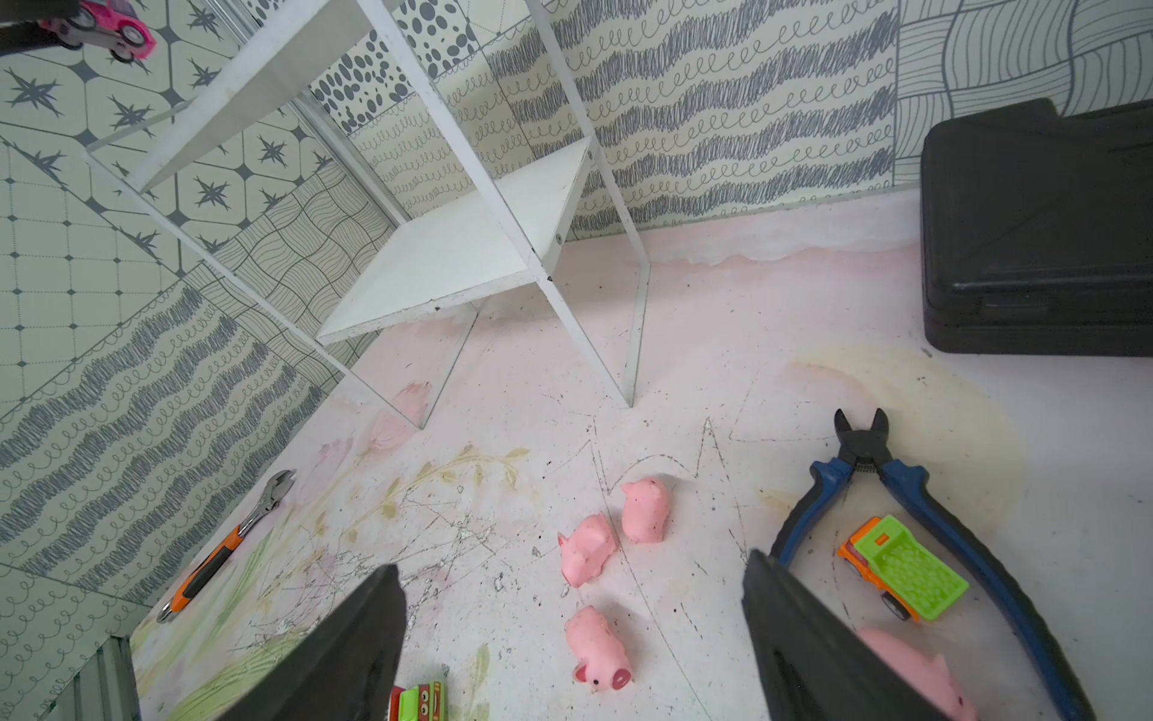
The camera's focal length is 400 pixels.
In this image, is the object located at 898,569 narrower than 5cm?
Answer: Yes
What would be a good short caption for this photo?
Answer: Toy pigs and tools near a white rack
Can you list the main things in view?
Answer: There are pink toy pigs, cutting pliers, an adjustable wrench, small toy vehicles, a white shelf rack and a black case.
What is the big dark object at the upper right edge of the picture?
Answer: A black plastic case
Depth estimate for the object located at 898,569, please. Answer in a sentence.
Answer: The camera's distance to the object located at 898,569 comes out to 19.9cm.
